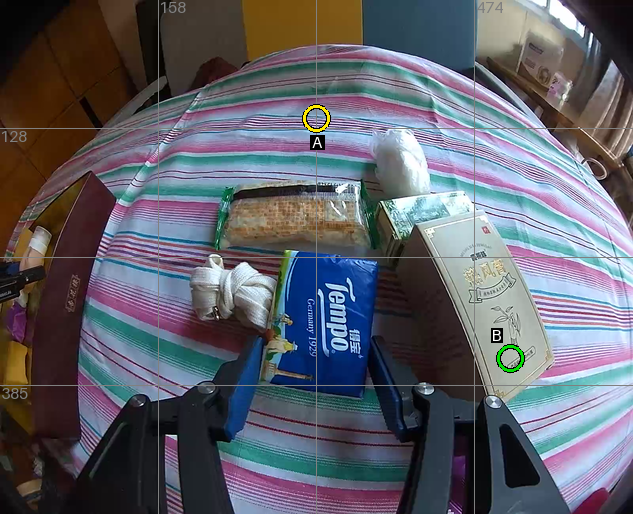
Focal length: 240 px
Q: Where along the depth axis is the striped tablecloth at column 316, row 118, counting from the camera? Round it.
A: 23 cm
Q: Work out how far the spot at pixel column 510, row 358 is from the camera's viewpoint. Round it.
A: 8 cm
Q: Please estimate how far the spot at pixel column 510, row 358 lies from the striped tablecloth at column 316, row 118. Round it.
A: 28 cm
